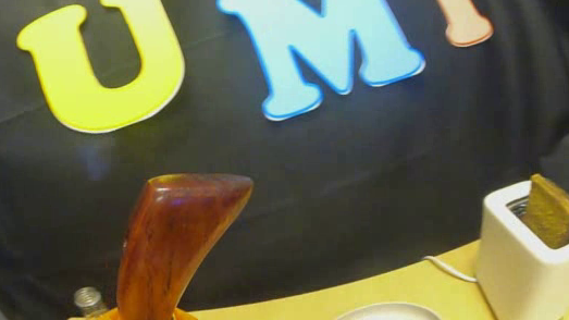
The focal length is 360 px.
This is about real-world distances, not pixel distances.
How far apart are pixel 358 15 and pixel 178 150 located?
521 millimetres

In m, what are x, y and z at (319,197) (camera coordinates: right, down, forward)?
(0.078, 0.089, 0.748)

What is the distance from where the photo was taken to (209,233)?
0.09 m

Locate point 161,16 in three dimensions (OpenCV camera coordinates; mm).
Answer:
(-224, -331, 620)

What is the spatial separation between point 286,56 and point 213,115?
207 mm

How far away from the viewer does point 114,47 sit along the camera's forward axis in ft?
2.03

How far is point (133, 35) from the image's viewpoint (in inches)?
24.56

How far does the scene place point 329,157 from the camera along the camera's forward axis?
74.0 centimetres

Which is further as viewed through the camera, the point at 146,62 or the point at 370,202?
the point at 370,202

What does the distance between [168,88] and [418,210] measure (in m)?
0.66

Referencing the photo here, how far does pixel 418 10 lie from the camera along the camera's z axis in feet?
2.45

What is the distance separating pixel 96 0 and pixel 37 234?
61.7 centimetres

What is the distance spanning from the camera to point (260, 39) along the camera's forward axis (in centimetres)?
67.8

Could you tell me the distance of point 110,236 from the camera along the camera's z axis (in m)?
0.66

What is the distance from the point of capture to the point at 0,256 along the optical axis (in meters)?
0.59

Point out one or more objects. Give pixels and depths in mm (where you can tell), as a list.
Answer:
- white toaster (526, 268)
- spoon handle (174, 253): 87 mm

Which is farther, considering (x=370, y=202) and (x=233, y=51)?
(x=370, y=202)
